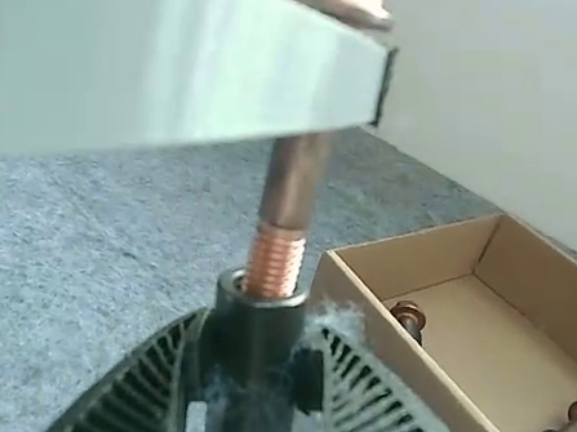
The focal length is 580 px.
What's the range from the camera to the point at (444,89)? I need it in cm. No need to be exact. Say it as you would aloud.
fifty-one centimetres
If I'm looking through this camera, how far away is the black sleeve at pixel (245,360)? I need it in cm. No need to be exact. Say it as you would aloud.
eleven centimetres
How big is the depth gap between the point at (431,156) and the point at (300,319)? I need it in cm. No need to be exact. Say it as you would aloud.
forty-two centimetres
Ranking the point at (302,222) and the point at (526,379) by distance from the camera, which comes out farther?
the point at (526,379)
